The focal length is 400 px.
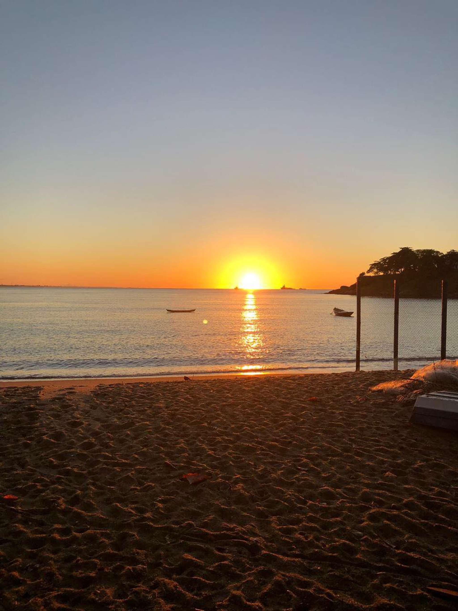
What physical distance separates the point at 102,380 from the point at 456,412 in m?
10.3

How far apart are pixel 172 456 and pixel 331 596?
317 cm

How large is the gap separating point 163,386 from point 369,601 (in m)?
8.46

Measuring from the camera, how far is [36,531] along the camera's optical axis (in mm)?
3943

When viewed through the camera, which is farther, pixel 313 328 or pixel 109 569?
pixel 313 328

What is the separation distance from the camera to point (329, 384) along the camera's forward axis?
10.9 meters

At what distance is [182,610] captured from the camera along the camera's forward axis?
296 cm

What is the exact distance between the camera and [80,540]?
150 inches

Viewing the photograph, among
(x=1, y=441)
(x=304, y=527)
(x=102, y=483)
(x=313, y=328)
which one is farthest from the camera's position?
(x=313, y=328)

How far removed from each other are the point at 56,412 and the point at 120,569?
207 inches

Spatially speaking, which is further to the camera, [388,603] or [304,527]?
[304,527]

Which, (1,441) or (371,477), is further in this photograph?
(1,441)

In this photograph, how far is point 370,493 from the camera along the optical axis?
4.68 meters

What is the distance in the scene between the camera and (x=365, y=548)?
3.69 m

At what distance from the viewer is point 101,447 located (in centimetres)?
619

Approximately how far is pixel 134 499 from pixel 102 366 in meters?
13.5

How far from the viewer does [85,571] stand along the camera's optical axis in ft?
11.1

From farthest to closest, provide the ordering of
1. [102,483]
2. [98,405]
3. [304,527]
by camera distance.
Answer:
1. [98,405]
2. [102,483]
3. [304,527]

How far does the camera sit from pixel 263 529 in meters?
4.01

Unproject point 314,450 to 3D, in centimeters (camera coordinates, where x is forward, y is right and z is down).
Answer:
(602, 130, 219)

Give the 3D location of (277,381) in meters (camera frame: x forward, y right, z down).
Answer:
(11.63, 1.42, 2.21)

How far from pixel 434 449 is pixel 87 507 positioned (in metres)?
4.92

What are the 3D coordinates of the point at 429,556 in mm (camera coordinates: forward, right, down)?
(3551, 1782, 2239)
